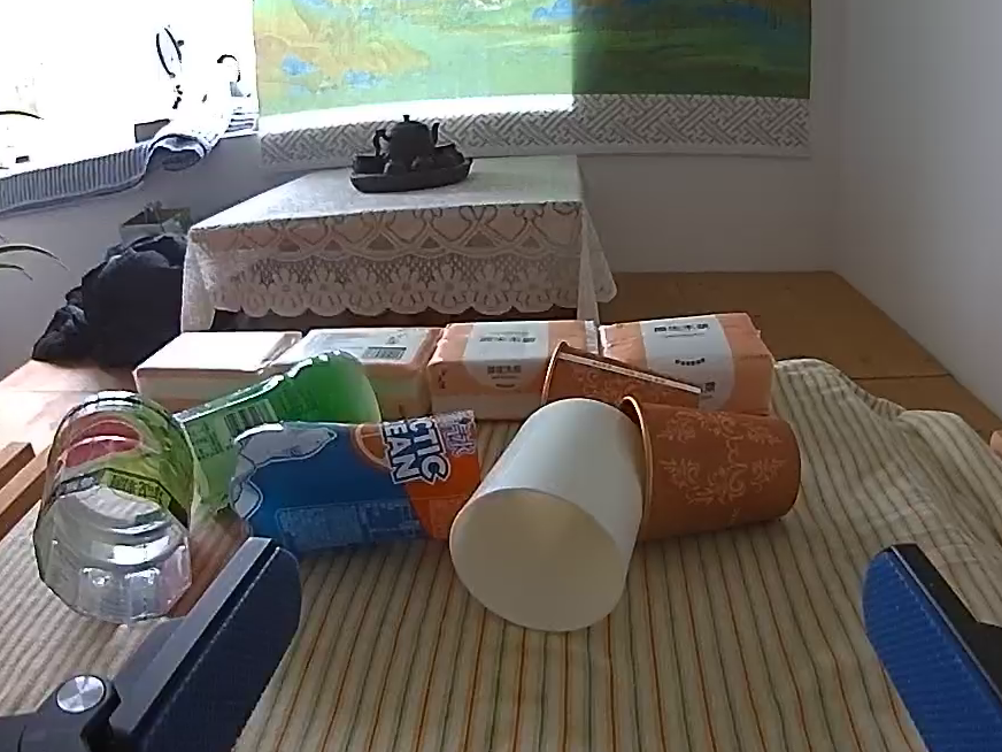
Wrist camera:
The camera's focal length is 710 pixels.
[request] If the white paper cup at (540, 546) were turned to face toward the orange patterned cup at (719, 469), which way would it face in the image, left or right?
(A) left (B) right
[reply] (B)
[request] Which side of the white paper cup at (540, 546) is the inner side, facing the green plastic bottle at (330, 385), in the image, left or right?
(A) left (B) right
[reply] (A)
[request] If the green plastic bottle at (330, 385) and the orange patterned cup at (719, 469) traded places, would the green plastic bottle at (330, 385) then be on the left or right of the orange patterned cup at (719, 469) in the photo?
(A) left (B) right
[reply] (B)
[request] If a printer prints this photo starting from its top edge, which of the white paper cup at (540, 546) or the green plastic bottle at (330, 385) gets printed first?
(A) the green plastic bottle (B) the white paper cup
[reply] (A)
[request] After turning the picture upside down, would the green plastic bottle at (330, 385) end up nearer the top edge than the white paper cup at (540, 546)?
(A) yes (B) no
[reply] (B)
